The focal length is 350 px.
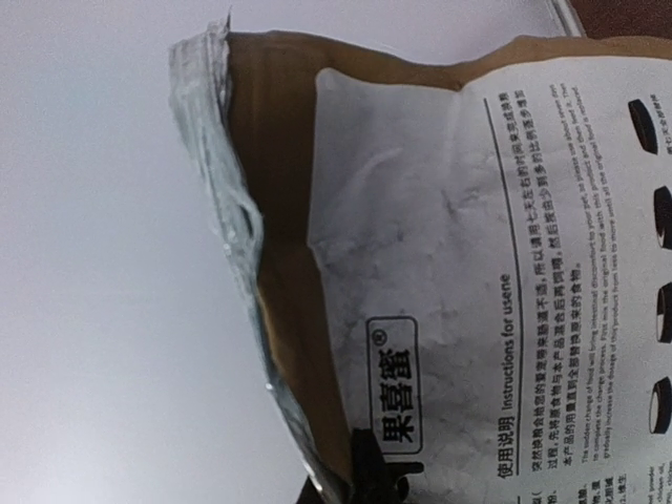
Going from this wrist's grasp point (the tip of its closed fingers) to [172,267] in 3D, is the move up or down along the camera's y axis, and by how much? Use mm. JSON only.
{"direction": "up", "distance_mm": 49}

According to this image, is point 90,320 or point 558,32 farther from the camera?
point 558,32

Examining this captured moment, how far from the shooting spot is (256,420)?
9.02 inches

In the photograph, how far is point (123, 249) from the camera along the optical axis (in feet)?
0.738

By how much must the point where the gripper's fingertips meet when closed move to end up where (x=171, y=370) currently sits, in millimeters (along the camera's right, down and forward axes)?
(-125, 24, 130)

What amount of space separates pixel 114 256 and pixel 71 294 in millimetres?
50

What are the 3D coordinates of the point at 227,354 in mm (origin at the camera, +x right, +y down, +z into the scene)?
(-82, 64, 231)

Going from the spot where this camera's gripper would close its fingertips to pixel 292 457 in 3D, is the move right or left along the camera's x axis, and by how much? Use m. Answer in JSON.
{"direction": "left", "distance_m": 0.040}

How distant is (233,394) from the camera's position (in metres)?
0.228

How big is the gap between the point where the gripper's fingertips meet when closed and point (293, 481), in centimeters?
18.1

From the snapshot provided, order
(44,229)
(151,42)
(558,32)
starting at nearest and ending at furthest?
1. (44,229)
2. (151,42)
3. (558,32)

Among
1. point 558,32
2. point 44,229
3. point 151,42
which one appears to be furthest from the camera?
point 558,32

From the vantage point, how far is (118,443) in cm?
21.2

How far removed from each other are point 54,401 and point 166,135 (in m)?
0.235

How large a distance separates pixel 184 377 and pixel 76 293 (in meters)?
0.108

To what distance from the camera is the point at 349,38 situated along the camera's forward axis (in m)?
0.272

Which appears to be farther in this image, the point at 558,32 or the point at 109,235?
the point at 558,32

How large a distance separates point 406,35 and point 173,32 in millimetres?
216

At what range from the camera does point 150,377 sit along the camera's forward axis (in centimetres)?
22.0

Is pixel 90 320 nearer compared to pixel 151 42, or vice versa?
pixel 90 320

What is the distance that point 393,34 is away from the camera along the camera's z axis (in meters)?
0.280

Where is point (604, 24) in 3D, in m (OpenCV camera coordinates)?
(0.257, -0.236, 0.230)

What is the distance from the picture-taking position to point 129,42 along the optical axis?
0.238m

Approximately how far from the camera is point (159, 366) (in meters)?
0.222

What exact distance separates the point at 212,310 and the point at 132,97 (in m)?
0.190

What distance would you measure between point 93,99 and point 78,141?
1.59 inches

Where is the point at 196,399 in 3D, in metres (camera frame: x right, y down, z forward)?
(-0.106, 0.098, 0.224)
